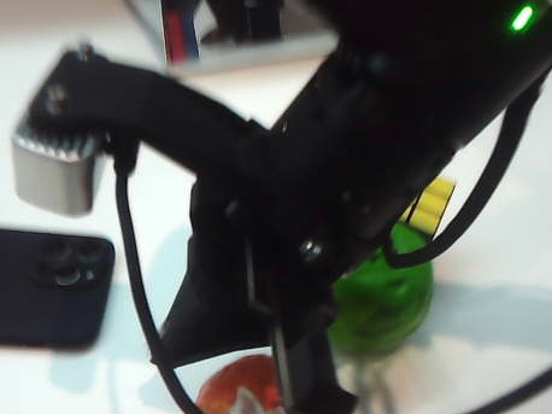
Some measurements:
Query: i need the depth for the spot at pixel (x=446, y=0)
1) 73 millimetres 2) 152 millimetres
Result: 2)
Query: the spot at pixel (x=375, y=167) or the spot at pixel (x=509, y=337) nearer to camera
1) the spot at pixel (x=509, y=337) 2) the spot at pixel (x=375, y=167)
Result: 2)
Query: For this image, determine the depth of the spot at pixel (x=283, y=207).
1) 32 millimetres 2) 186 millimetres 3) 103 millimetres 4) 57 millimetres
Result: 2)
